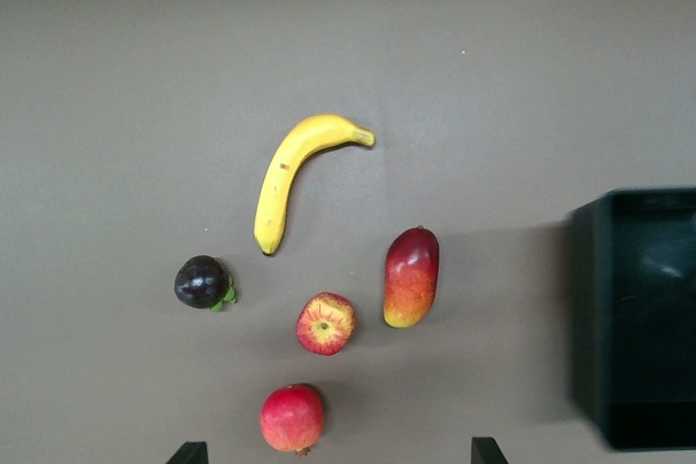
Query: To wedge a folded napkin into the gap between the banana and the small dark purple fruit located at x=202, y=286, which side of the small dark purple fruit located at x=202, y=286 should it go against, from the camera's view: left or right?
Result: Right.
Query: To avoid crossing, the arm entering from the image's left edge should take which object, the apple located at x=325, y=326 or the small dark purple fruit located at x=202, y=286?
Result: The small dark purple fruit.
